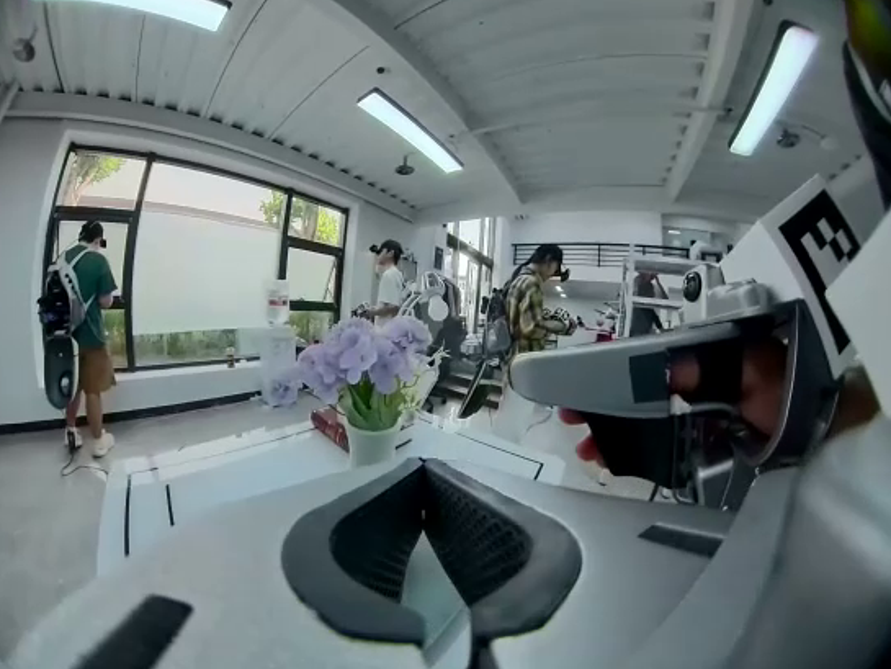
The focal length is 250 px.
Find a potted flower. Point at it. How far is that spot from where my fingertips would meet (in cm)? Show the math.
Where the fingertips would meet: pixel (438, 452), depth ≈ 11.0 cm
Potted flower: pixel (363, 368), depth ≈ 21.2 cm
Ahead = object depth - fingertip depth = 21.2 - 11.0 = 10.2 cm
Right of the fingertips ≈ -5.9 cm
Down from the fingertips ≈ -2.8 cm
Straight-line distance = √(ahead² + right² + down²) = √(10.2² + (-5.9)² + (-2.8)²) = 12.1 cm
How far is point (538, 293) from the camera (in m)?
1.342
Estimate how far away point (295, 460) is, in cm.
46.2
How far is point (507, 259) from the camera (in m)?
4.275
